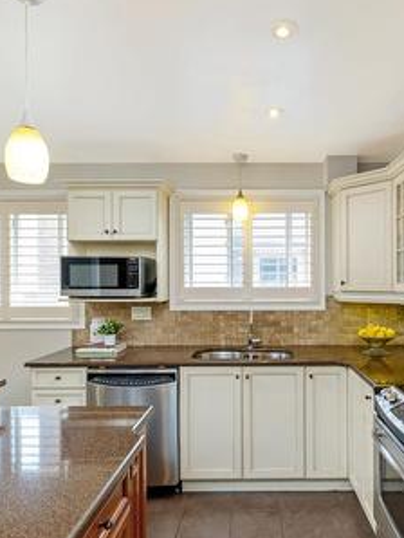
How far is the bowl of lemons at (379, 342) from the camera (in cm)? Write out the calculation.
Edge pixels: (357, 335), (397, 335)
Actual span ≈ 30.1 cm
Apparent span = 397 - 357 = 40 px
Focal length ≈ 440 px
Depth = focal length × actual span / apparent span = 440 × 30.1 / 40 = 331.1 cm
